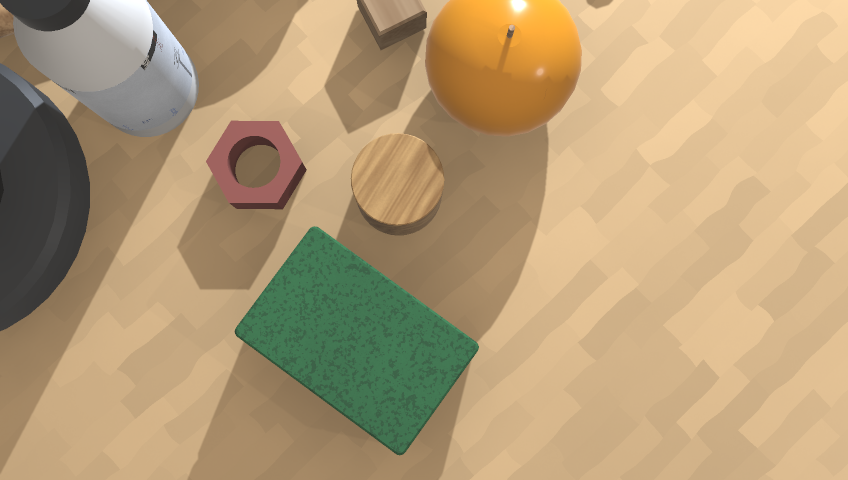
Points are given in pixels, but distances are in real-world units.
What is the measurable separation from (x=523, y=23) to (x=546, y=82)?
0.027 metres

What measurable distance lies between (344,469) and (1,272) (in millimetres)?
177

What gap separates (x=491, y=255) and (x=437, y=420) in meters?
0.082

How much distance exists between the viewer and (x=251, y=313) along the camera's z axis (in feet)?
1.419

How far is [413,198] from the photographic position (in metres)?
0.435

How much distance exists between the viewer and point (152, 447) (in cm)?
46.1

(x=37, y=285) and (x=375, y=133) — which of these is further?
(x=375, y=133)

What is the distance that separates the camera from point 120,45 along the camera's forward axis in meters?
0.374

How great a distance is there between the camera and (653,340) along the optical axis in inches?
18.43

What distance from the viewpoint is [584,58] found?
0.483 m

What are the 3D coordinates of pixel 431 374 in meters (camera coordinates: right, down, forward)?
(0.003, 0.059, 0.430)

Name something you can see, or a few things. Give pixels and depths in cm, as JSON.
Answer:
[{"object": "nut", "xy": [241, 142], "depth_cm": 46.1}, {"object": "sponge", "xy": [357, 340], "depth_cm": 43.2}]

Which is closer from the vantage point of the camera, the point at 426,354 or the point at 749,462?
the point at 426,354

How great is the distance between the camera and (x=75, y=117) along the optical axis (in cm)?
47.7

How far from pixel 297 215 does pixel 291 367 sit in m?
0.080

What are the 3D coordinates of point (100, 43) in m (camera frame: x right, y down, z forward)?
(-0.120, -0.073, 0.367)

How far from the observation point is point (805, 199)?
1.562 ft

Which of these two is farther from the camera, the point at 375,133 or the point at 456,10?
the point at 375,133
